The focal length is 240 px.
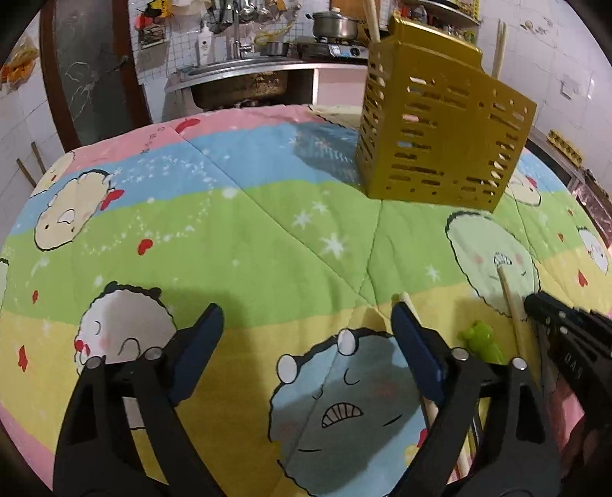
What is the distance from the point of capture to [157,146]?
247 millimetres

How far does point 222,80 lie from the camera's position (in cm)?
74.7

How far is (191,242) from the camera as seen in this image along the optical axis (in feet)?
0.505

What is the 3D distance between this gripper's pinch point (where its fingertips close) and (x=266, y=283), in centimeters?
2.7

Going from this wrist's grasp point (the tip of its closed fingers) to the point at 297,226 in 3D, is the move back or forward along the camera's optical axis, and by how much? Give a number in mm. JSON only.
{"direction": "forward", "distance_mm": 35}

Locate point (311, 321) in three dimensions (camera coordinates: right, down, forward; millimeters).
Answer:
(3, 42, 123)

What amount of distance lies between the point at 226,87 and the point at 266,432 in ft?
3.474

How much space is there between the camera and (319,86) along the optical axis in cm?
90.8

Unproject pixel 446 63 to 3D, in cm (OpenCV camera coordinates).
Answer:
(9.5, -12.2, 10.2)

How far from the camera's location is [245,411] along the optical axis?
91 millimetres

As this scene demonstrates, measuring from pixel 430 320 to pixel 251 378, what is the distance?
0.105 meters

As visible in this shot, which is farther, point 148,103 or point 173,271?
point 148,103

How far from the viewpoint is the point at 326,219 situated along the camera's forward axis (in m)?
0.171

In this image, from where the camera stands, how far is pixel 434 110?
0.131 m

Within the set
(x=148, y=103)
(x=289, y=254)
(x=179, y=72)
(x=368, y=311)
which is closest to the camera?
(x=368, y=311)

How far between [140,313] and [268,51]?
147.9cm

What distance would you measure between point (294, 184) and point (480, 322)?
17.7cm

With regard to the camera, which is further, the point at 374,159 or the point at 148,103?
the point at 148,103

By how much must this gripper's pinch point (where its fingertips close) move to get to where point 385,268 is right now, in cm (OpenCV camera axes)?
(5.1, -1.9, 1.5)

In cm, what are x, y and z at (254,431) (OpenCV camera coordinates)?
(-2.4, 8.9, 8.4)

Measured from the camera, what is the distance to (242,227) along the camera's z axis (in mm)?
164

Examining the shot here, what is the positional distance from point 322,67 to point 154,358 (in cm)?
110.6

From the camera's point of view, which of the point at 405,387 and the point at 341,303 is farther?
the point at 341,303

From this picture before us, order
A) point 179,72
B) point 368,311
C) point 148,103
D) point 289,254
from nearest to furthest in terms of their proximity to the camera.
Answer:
point 368,311 → point 289,254 → point 179,72 → point 148,103

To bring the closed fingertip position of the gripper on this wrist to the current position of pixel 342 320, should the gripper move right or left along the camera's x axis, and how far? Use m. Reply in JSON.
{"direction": "right", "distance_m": 0.020}

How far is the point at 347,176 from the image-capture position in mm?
209

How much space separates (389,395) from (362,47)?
4.441 ft
